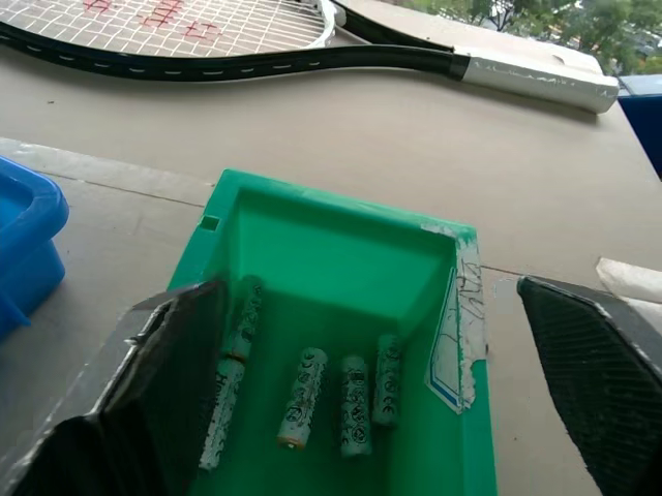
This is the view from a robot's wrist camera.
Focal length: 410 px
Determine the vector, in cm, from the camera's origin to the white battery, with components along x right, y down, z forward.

(-1.2, 7.1, 16.7)

